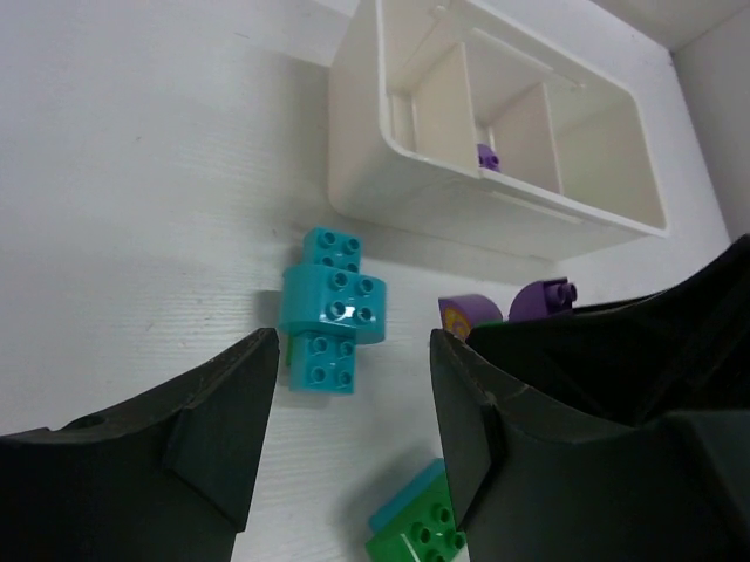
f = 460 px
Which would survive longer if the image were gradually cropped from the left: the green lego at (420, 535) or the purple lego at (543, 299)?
the purple lego
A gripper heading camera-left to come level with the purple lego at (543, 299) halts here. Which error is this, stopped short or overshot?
overshot
